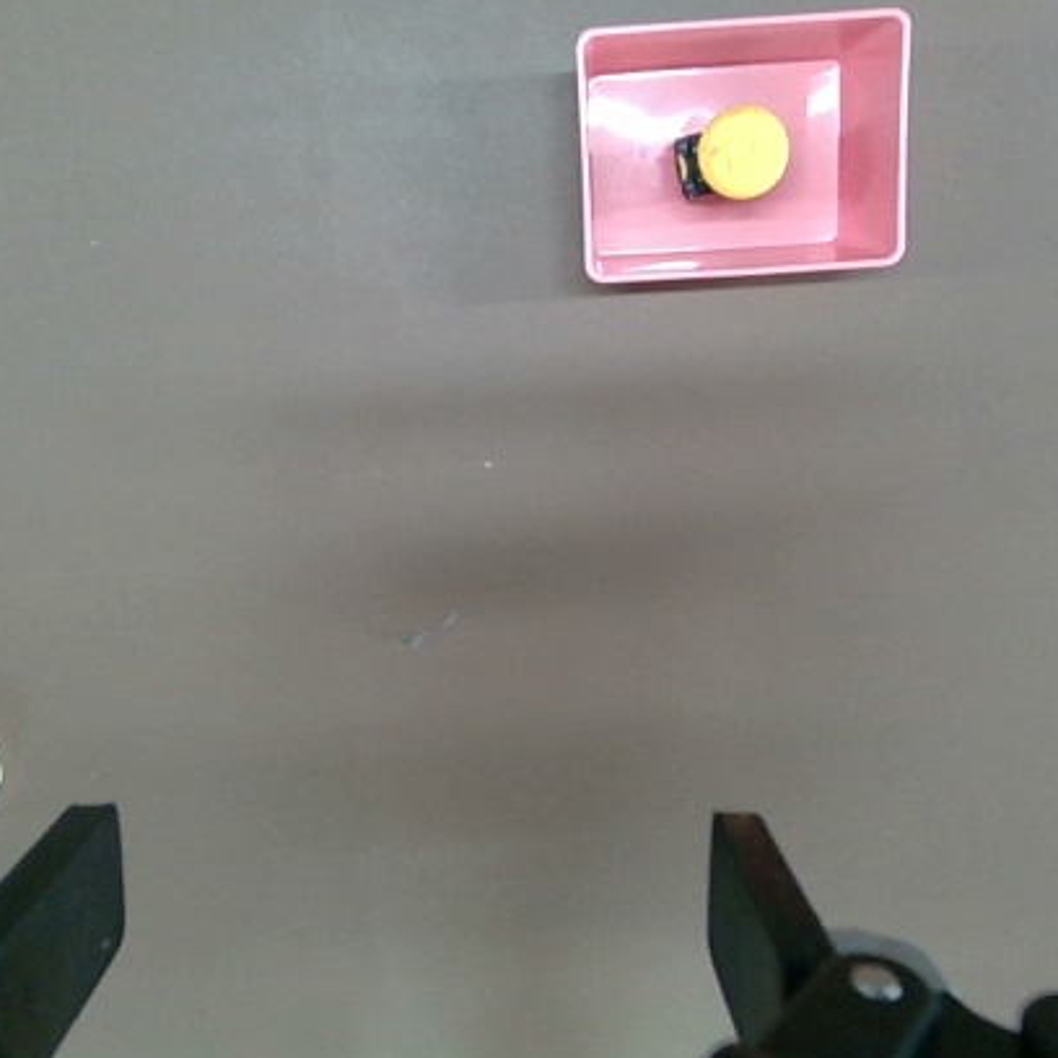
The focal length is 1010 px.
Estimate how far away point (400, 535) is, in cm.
56.1
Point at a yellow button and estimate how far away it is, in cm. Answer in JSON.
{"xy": [748, 143], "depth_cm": 43.0}
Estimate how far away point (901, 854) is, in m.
0.60
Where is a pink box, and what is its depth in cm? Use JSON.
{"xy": [833, 73], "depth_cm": 49.8}
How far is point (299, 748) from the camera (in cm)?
59.4
